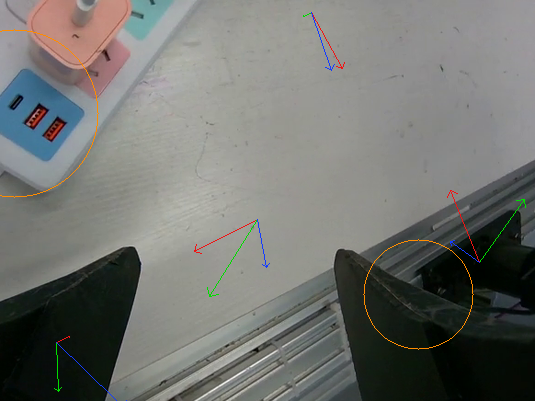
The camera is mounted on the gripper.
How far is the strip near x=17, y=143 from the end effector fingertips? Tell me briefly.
My estimate: 126 millimetres.
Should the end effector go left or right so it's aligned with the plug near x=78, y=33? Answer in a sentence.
I'm going with left.
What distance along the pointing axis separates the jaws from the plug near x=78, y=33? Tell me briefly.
71 millimetres.
